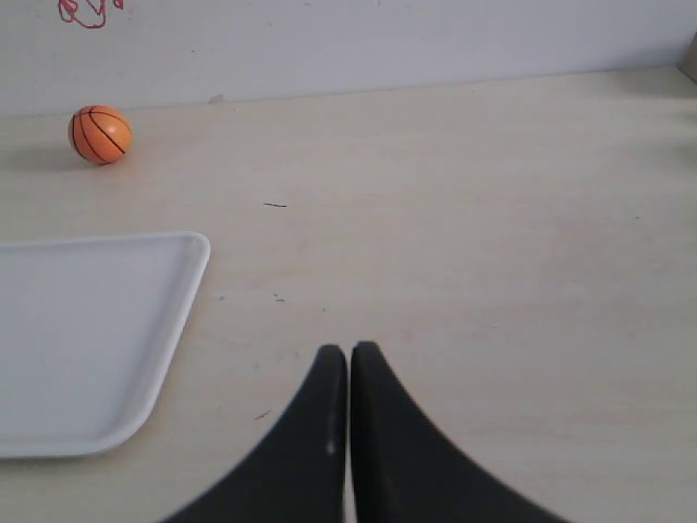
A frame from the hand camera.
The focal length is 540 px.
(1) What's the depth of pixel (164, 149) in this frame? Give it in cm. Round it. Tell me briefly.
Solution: The depth of pixel (164, 149) is 59 centimetres.
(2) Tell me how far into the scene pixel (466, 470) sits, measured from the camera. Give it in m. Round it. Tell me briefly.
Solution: The camera sees pixel (466, 470) at a depth of 0.07 metres.
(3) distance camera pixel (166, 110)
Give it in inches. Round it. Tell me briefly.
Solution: From the viewpoint of this photo, pixel (166, 110) is 27 inches away.
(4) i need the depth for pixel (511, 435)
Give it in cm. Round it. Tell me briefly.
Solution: Seen from the camera, pixel (511, 435) lies at a depth of 28 centimetres.
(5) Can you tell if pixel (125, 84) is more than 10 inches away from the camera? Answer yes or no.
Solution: Yes
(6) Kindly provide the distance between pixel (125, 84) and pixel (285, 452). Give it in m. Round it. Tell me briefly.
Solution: Pixel (125, 84) and pixel (285, 452) are 0.68 metres apart.
